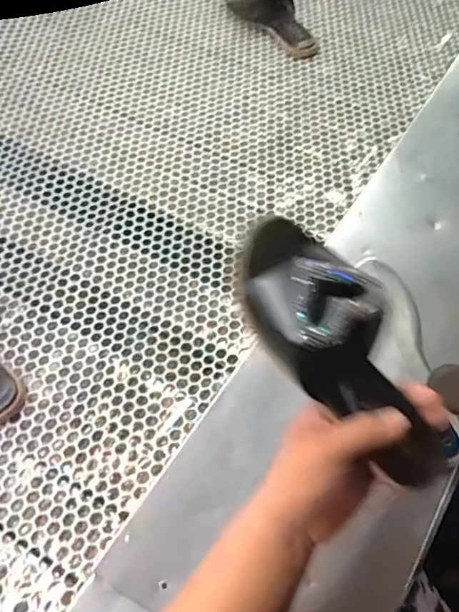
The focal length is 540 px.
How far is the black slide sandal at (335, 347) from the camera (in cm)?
38.3
